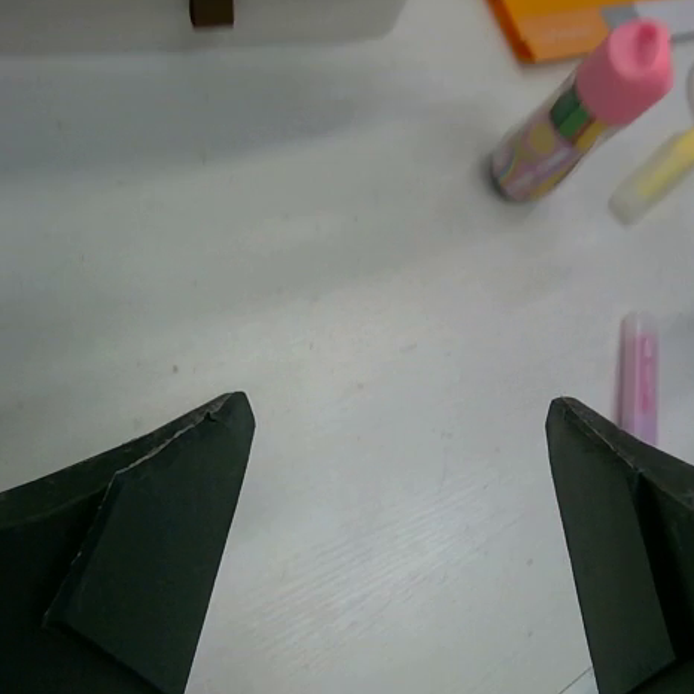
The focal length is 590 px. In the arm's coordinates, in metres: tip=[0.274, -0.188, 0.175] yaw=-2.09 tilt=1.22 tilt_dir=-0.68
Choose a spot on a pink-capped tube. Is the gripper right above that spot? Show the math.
Pink-capped tube: pixel (639, 331)
Going straight down, the gripper lands at: (282, 467)
Offset right in the picture ≈ 0.233 m
Offset up in the picture ≈ 0.098 m
Picture right, in the arm's axes = (cos(yaw), sin(yaw)) = (cos(-2.09), sin(-2.09)) = (-0.496, -0.868)
Picture up, in the arm's axes = (-sin(yaw), cos(yaw)) = (0.868, -0.496)
Move = offset right × picture right + offset up × picture up = 0.233 × (-0.496, -0.868) + 0.098 × (0.868, -0.496) = (-0.031, -0.251) m
Target = tip + move = (0.274, -0.188) + (-0.031, -0.251) = (0.243, -0.439) m
Distance to move = √((-0.031)² + (-0.251)²) = 0.253 m
Lined up (within 0.02 m)? 0.253 ≥ 0.02, so no
